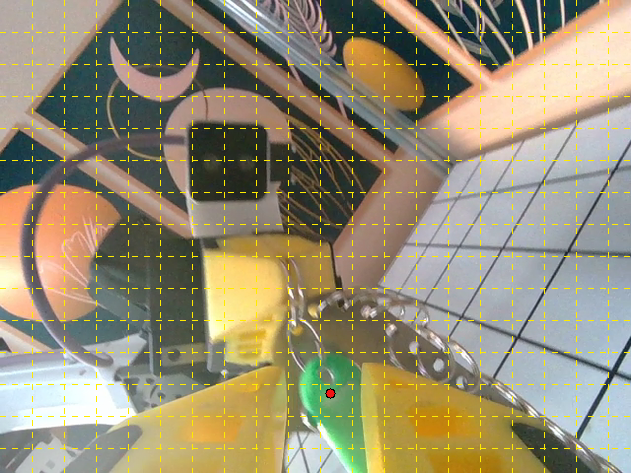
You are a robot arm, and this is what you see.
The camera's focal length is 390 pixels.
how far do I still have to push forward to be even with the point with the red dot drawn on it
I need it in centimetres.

1.5 centimetres in the pointing direction.

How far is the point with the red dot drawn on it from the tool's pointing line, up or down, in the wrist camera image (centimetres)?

2.0 centimetres down.

